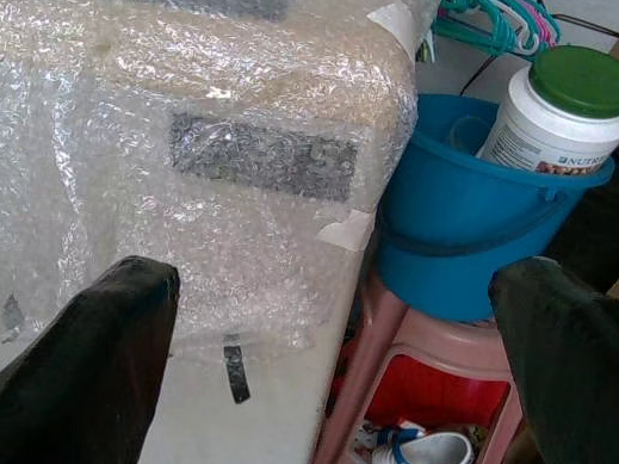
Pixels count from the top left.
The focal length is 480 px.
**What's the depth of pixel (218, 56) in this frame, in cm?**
Approximately 33.5 cm.

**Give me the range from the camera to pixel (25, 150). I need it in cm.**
Estimated at 35.7 cm.

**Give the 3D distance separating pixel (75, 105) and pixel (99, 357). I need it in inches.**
Best guess: 12.9 in.

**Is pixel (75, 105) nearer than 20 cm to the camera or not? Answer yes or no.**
no

